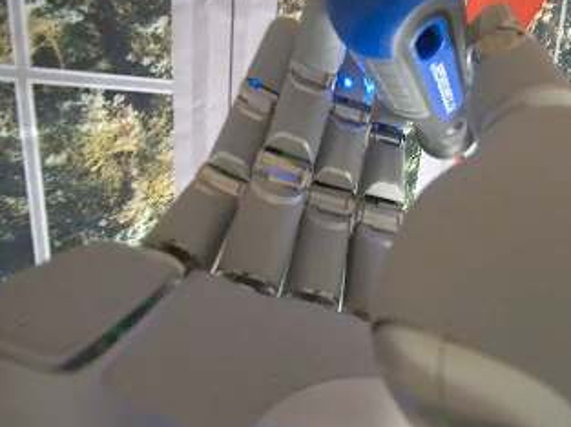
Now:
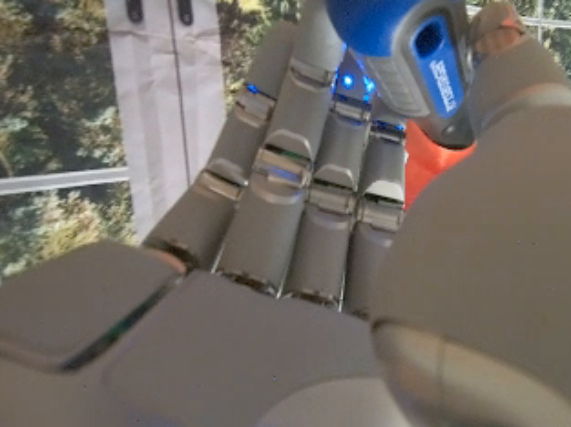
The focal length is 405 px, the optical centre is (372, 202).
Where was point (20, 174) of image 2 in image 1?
[71, 67]
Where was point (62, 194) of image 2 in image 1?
[108, 95]
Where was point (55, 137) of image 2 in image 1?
[108, 37]
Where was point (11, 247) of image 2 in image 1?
[55, 138]
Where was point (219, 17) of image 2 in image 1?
out of view
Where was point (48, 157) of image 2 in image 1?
[99, 56]
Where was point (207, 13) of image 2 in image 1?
out of view
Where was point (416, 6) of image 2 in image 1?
moved
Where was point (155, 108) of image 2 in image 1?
[207, 26]
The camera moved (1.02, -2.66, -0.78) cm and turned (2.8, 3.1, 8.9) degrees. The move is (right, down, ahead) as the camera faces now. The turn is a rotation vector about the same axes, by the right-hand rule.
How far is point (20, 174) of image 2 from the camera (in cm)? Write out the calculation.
Match in image 1: (71, 67)
Lens distortion: small, but non-square pixels can throw off triangulation
Depth by eye ≈ 36.0 cm
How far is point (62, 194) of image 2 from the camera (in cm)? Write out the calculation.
Match in image 1: (108, 95)
Lens distortion: small, but non-square pixels can throw off triangulation
Depth by eye ≈ 37.9 cm
